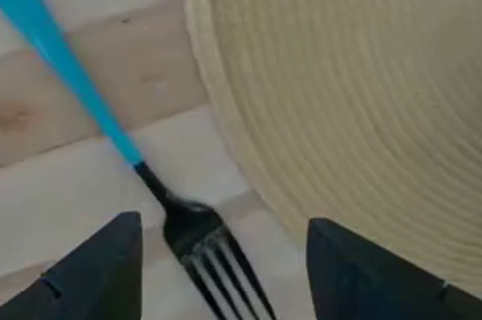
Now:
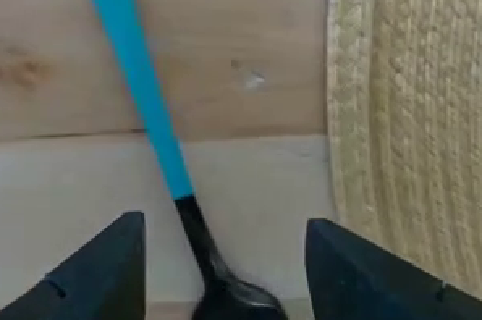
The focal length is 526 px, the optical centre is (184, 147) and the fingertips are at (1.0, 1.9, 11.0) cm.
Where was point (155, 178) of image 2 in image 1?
[116, 158]
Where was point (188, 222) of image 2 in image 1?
[145, 177]
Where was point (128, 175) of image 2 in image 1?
[100, 160]
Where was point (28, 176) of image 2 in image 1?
[37, 179]
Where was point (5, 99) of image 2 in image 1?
[10, 136]
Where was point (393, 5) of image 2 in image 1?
[225, 24]
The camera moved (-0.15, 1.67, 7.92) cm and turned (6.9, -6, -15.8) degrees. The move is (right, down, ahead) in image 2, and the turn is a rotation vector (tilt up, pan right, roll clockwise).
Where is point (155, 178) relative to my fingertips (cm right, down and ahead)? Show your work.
In image 1: (116, 158)
Lens distortion: small
With the camera's turn undone = (116, 158) rotated by (-6.9, 6, 15.8) degrees = (161, 209)
Disparity in y = 209 - 178 = 31 px
Pixels from centre = 209 - 147 = 62 px
Depth = (focal length · move down - pixels from centre · move ahead) / disparity = (526 · 1.67 - 62 · 7.92) / 31 = (878.42 - 491.04) / 31 = 387.38 / 31 = 12.5 cm
Right of the camera = (x - centre x) · depth / focal length = (155 - 184) · 12.5 / 526 = -0.7 cm
Down from the camera = (y - centre y) · depth / focal length = (178 - 147) · 12.5 / 526 = 0.7 cm
Offset = (right, down, depth) - fingertips = (-0.7, 0.7, 12.5) - (1.0, 1.9, 11.0) = (-1.7, -1.2, 1.5) cm
Would closing now pinch that exact spot? no
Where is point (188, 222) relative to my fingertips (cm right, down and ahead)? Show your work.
In image 1: (145, 177)
Lens distortion: small
With the camera's turn undone = (145, 177) rotated by (-6.9, 6, 15.8) degrees = (184, 236)
Disparity in y = 236 - 222 = 14 px
Pixels from centre = 236 - 147 = 89 px
Depth = (focal length · move down - pixels from centre · move ahead) / disparity = (526 · 1.67 - 89 · 7.92) / 14 = (878.42 - 704.88) / 14 = 173.54 / 14 = 12.4 cm
Right of the camera = (x - centre x) · depth / focal length = (188 - 184) · 12.4 / 526 = 0.1 cm
Down from the camera = (y - centre y) · depth / focal length = (222 - 147) · 12.4 / 526 = 1.8 cm
Offset = (right, down, depth) - fingertips = (0.1, 1.8, 12.4) - (1.0, 1.9, 11.0) = (-0.9, -0.1, 1.4) cm
Would closing now pinch that exact spot? maybe
